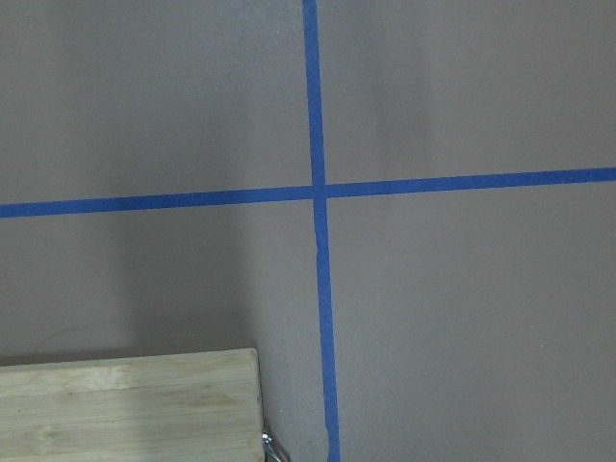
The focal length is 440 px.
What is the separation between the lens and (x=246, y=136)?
32.9cm

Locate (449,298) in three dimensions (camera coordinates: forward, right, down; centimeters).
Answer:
(33.5, 10.5, 5.2)

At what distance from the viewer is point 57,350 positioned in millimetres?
340

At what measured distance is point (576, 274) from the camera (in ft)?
1.09

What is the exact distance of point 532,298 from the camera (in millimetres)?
335

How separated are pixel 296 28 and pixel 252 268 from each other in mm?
179

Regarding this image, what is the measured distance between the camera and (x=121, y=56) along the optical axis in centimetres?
32.6

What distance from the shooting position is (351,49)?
32.4cm

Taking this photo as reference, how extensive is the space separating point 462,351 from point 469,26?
241mm

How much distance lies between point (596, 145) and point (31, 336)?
0.45m

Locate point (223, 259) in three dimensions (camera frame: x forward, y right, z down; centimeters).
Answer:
(33.4, -6.4, 2.2)

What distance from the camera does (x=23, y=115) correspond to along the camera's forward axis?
1.081 feet

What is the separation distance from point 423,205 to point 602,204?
0.13 meters

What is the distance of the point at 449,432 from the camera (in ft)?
1.12

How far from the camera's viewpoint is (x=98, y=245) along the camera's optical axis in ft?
1.10

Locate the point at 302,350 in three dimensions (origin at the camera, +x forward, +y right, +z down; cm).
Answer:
(33.8, -0.5, 9.2)

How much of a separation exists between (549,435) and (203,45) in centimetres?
39.2

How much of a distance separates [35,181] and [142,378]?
16.7cm
